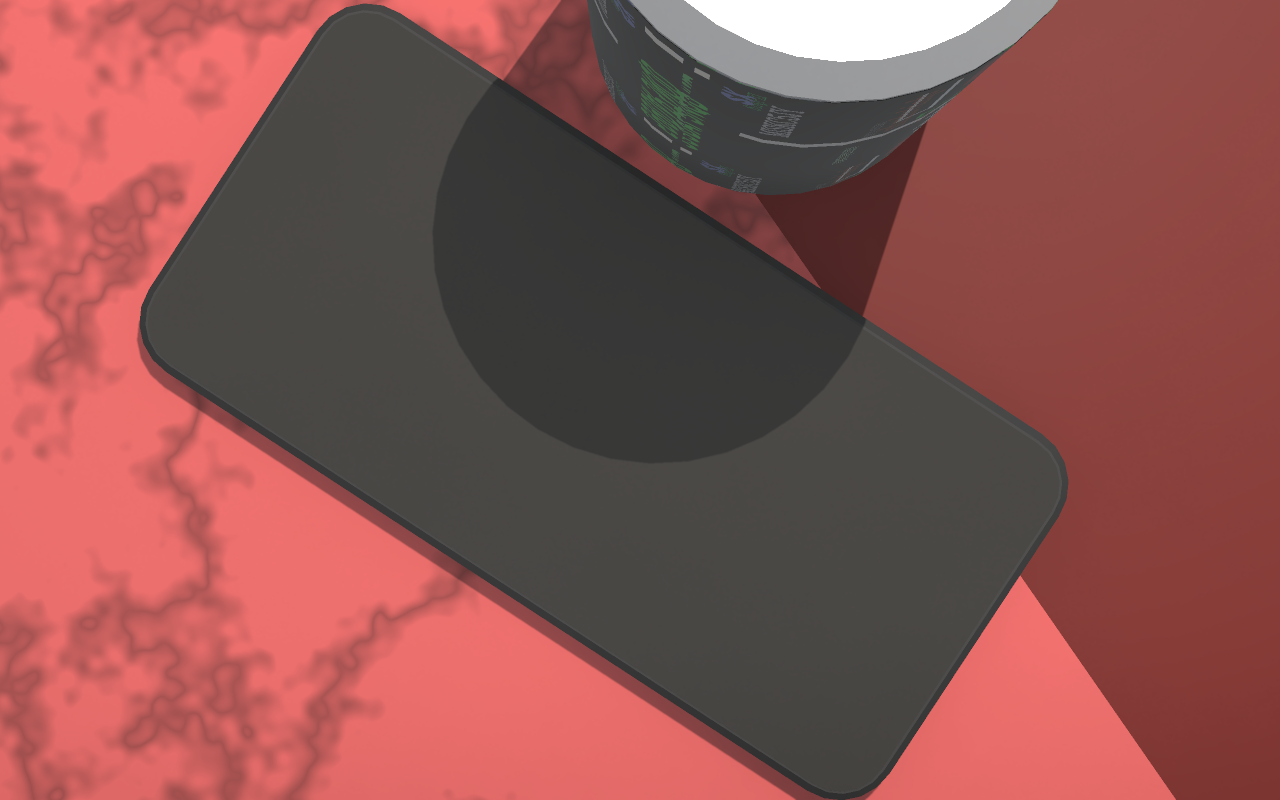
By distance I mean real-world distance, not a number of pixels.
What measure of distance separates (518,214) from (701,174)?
1.32 inches

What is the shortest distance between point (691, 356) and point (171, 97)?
106 millimetres

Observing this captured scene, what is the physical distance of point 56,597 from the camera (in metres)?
0.335

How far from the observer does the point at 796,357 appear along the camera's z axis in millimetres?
326

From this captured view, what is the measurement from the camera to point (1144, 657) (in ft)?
1.100

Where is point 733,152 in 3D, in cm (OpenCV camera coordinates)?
(1.4, -3.8, 27.8)

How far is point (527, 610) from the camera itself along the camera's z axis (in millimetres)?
335

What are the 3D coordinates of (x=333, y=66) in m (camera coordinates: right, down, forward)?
(-0.055, -0.060, 0.325)

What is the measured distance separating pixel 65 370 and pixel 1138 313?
197 millimetres

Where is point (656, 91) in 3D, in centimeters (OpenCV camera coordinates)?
(0.2, -4.4, 26.1)

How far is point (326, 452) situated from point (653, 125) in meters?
0.085

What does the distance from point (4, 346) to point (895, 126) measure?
0.175m

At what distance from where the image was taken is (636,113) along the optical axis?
304 millimetres

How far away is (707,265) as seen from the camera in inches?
12.83

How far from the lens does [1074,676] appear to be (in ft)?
1.100

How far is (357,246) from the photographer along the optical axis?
32.6 centimetres

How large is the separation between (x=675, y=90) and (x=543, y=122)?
0.081 meters

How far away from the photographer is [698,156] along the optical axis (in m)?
0.299
